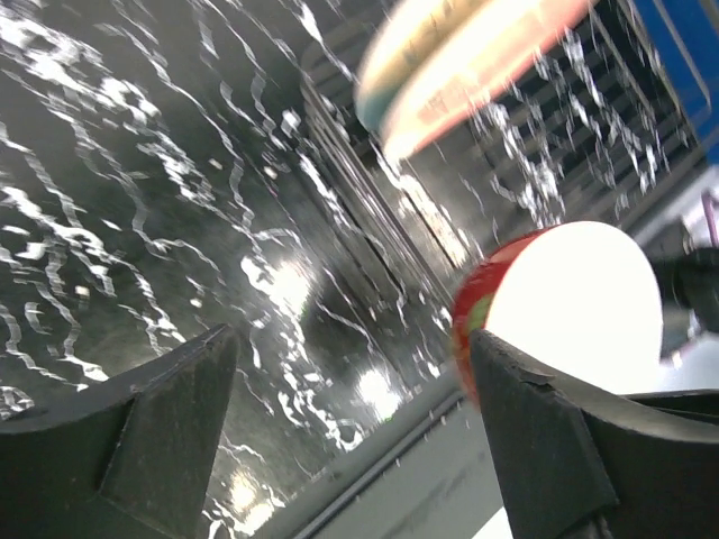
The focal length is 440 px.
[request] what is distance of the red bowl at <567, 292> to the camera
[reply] 8.0in
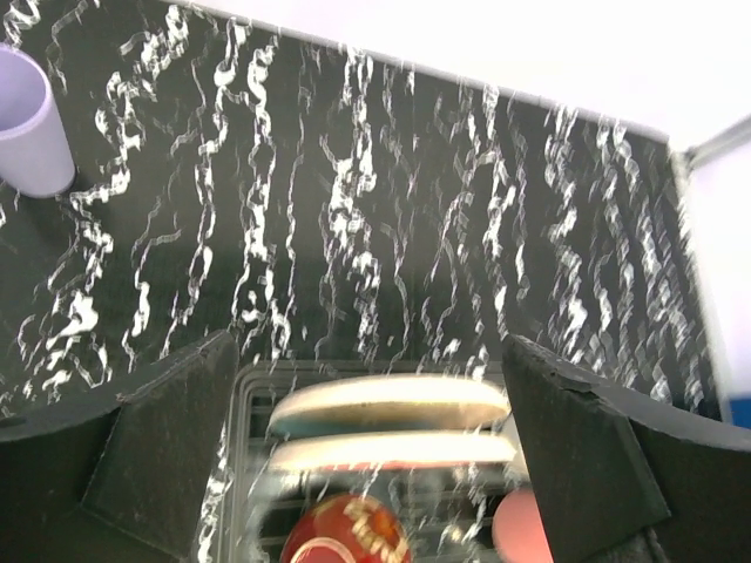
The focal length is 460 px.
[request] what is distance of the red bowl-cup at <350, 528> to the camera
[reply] 14.7in
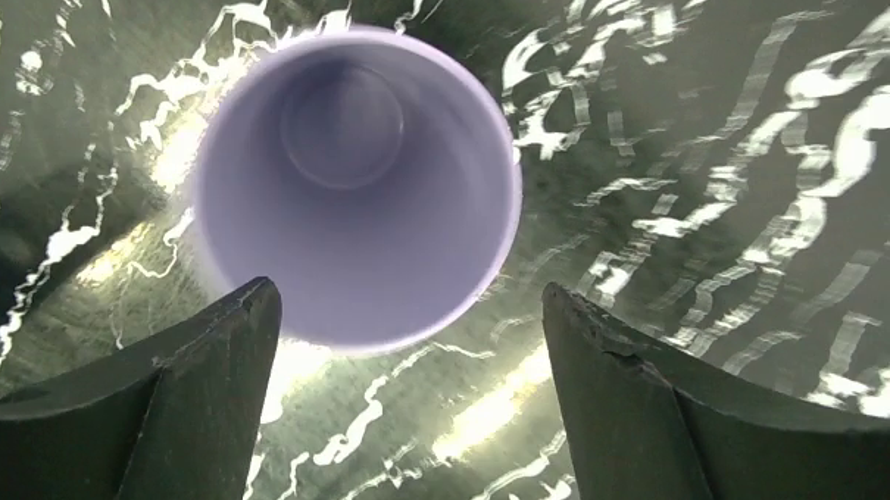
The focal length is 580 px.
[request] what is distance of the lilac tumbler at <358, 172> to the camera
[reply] 10.4in
